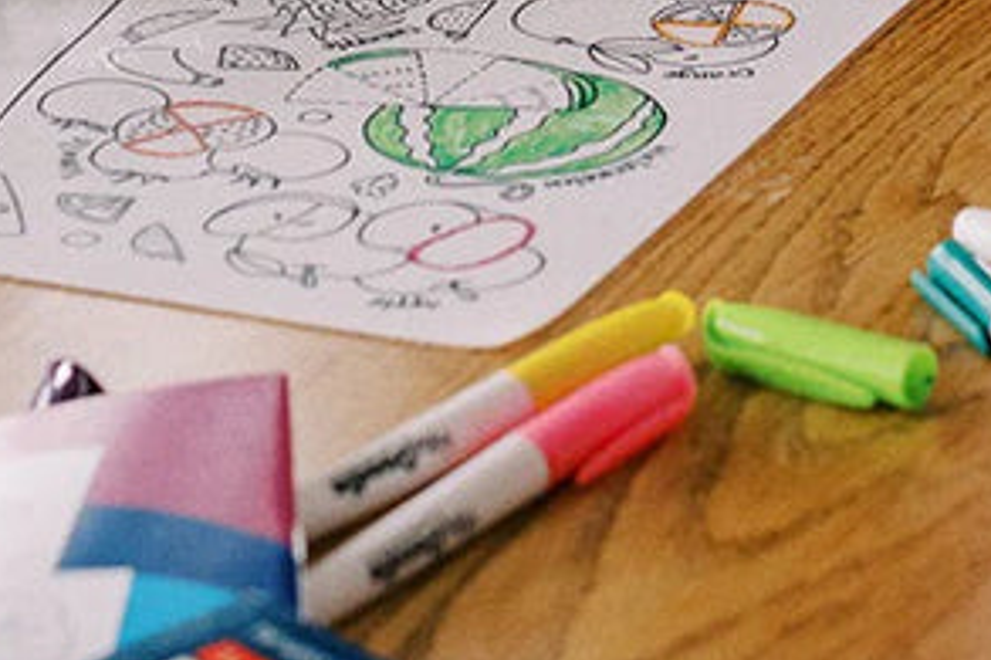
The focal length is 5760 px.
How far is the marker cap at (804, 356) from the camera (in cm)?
129.9
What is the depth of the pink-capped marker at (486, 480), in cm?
125.1
